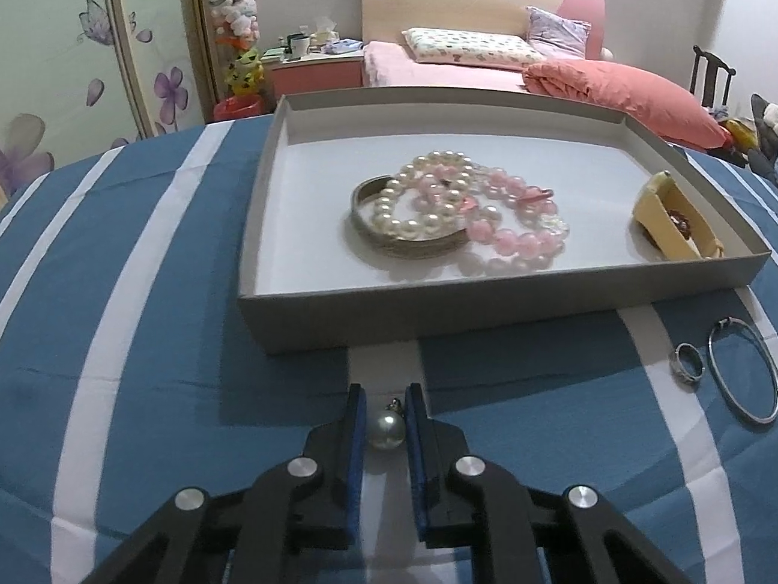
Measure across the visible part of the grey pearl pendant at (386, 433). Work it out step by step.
True size ≈ 1.4 cm
Edge pixels: (386, 407), (386, 450)
Apparent size = 450 - 407 = 43 px
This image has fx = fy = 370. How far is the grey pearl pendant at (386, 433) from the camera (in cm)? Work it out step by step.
Depth = focal length * true size / apparent size = 370 * 1.4 / 43 = 12.0 cm
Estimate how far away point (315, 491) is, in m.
0.07
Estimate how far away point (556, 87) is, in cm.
104.2
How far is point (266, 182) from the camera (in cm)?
17.7
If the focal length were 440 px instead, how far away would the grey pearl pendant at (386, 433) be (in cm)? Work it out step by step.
Depth = focal length * true size / apparent size = 440 * 1.4 / 43 = 14.3 cm
